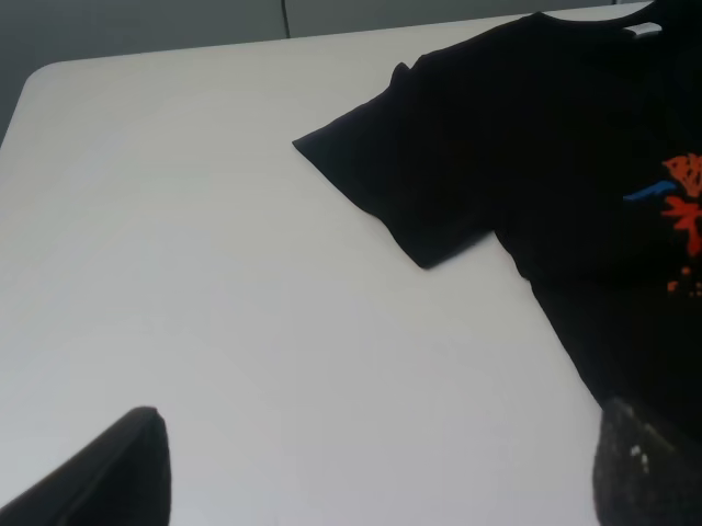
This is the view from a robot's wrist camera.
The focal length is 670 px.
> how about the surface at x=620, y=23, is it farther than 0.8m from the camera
No.
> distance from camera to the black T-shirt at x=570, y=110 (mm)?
552mm.
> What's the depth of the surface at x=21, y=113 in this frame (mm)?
615mm.
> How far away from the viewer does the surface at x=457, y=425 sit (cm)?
39.4cm.
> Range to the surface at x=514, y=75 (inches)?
23.0in.
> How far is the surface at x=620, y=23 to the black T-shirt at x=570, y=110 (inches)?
5.5in.
